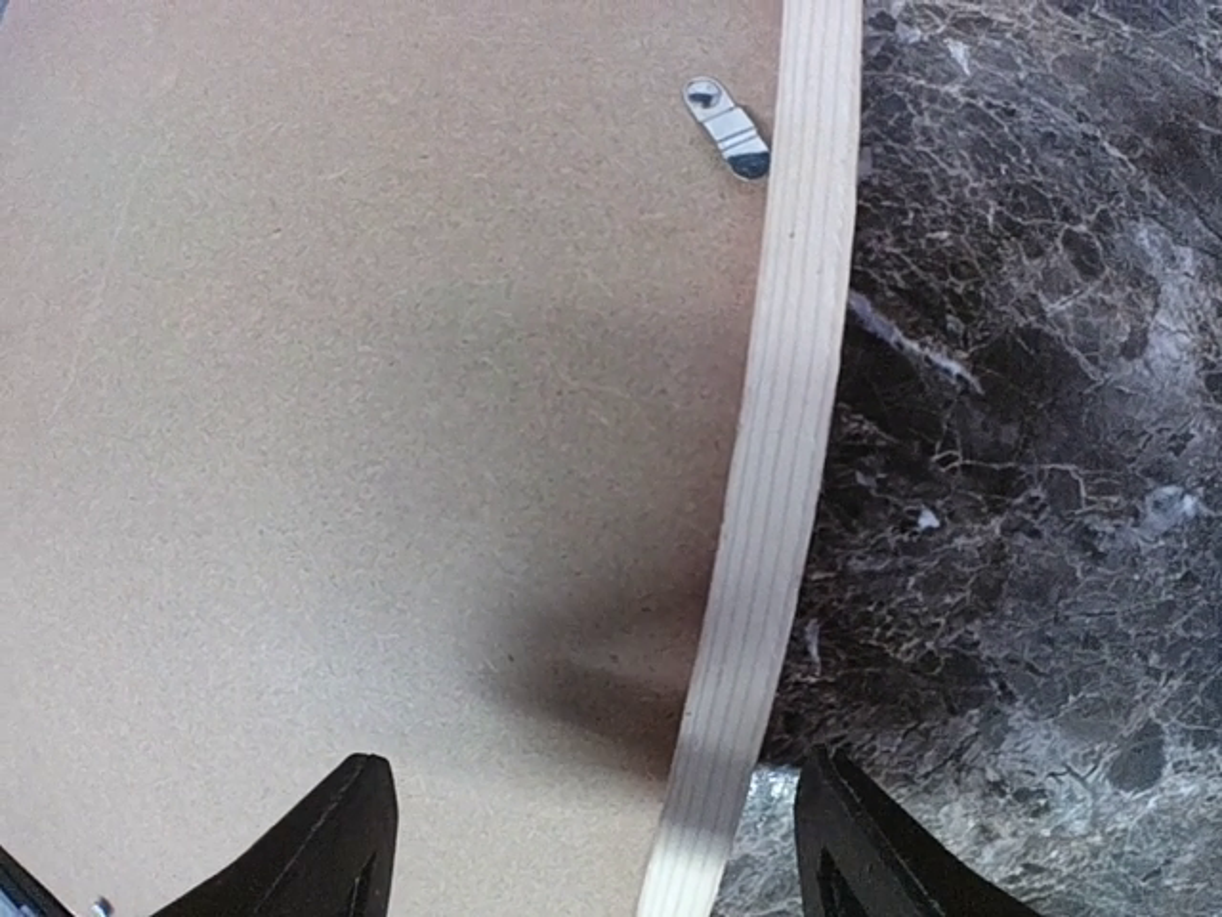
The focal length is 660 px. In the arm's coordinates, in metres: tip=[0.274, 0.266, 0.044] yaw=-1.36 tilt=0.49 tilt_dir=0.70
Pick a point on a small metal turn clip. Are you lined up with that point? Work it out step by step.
Small metal turn clip: at (732, 128)
Spot straight below the gripper: (626, 734)
Offset right in the picture ≈ 0.021 m
Offset up in the picture ≈ 0.110 m
Picture right, in the arm's axes = (cos(yaw), sin(yaw)) = (cos(-1.36), sin(-1.36)) = (0.209, -0.978)
Picture up, in the arm's axes = (-sin(yaw), cos(yaw)) = (0.978, 0.209)
Move = offset right · picture right + offset up · picture up = 0.021 · (0.209, -0.978) + 0.110 · (0.978, 0.209) = (0.112, 0.002) m
New position = tip + move = (0.274, 0.266) + (0.112, 0.002) = (0.386, 0.268) m
Length of the move = √(0.112² + 0.002²) = 0.112 m
Lined up (within 0.02 m)? 0.112 ≥ 0.02, so no
